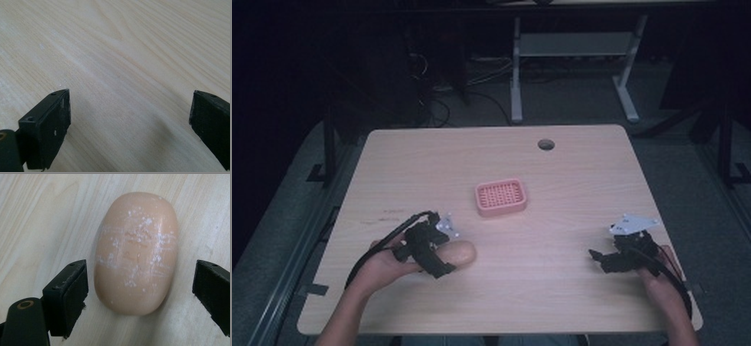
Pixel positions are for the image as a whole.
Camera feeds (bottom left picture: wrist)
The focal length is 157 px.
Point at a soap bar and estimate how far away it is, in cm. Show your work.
Location: (136, 255)
Endpoints: (128, 313), (143, 193)
Size in pixels = sqrt((143 - 128)^2 + (313 - 193)^2) = 121 px
Physical size ≈ 8.7 cm
Distance = focal length * physical size / size in pixels = 157 * 8.7 / 121 = 11.3 cm
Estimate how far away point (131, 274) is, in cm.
10.3
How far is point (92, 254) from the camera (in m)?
0.134
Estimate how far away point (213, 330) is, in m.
0.124
